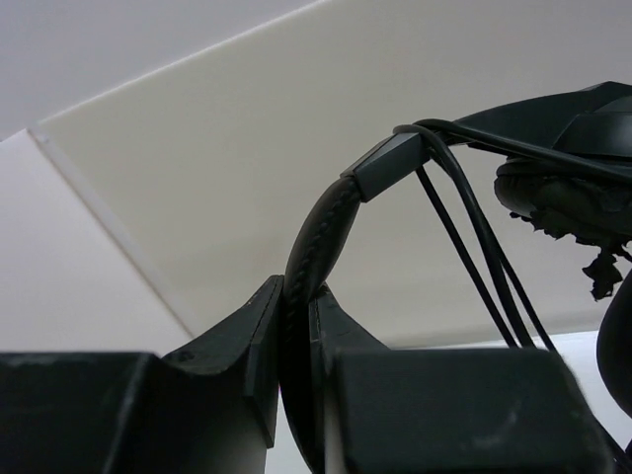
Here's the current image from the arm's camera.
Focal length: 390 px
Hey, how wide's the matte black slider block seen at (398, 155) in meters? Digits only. 0.013
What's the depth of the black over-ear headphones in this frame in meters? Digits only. 0.119
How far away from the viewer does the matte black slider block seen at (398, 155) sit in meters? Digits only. 0.121
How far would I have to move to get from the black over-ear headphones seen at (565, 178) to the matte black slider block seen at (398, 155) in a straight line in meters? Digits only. 0.052
